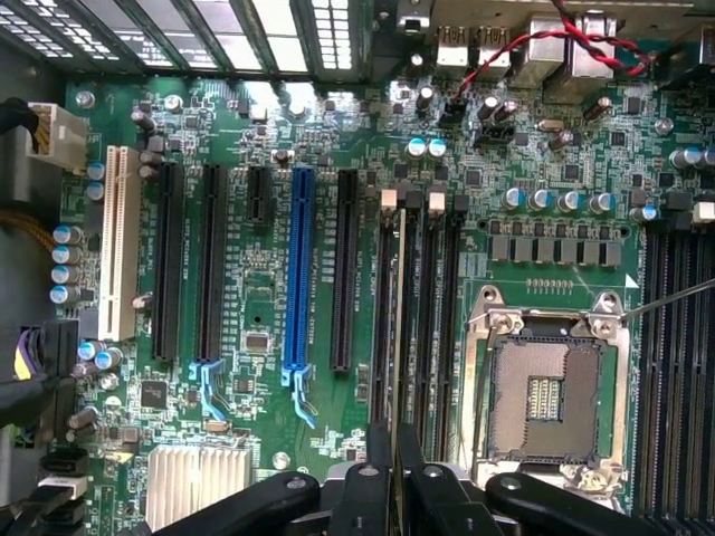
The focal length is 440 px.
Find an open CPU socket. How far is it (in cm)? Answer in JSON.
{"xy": [546, 395], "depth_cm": 20.4}
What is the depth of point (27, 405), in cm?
14.8
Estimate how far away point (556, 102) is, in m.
0.20
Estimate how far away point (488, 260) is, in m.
0.20
